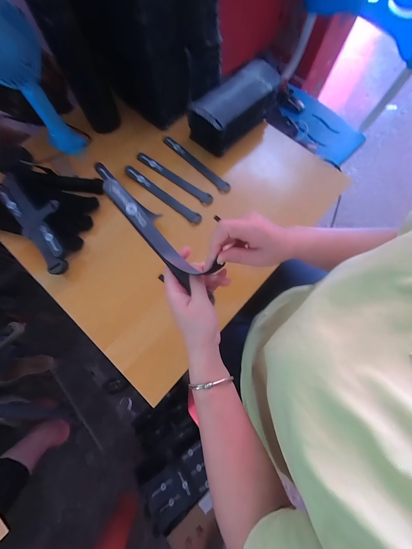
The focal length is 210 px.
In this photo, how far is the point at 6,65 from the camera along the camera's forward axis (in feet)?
1.235

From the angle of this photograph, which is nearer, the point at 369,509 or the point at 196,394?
the point at 369,509

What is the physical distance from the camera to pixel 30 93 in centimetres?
41.5

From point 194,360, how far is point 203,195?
1.090 feet

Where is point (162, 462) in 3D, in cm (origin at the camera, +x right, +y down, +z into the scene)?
(-11.2, 48.8, 55.6)

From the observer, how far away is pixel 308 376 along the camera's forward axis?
0.172 m

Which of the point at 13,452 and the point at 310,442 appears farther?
the point at 13,452

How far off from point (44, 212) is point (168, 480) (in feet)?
2.286

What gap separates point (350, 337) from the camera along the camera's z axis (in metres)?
0.185

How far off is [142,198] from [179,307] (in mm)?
302

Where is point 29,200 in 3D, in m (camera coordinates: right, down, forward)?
(-0.336, -0.141, 0.408)

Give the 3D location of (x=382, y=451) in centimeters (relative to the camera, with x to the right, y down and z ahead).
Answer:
(10.2, 10.2, 12.3)

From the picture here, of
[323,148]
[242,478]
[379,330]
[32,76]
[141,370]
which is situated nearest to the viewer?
[379,330]

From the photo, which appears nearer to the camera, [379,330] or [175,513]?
[379,330]

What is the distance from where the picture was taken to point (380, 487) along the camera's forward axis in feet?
0.374

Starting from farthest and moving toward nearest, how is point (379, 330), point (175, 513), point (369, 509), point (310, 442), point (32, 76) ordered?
point (175, 513) > point (32, 76) > point (379, 330) > point (310, 442) > point (369, 509)

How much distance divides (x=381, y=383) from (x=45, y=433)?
0.844 meters

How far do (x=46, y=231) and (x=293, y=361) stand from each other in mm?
449

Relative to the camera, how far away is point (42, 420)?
2.126 feet

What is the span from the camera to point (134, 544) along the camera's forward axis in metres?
0.652

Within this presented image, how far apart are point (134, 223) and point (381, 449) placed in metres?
0.286

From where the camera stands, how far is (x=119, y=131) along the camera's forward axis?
1.744 ft

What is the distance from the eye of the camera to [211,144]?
467 millimetres
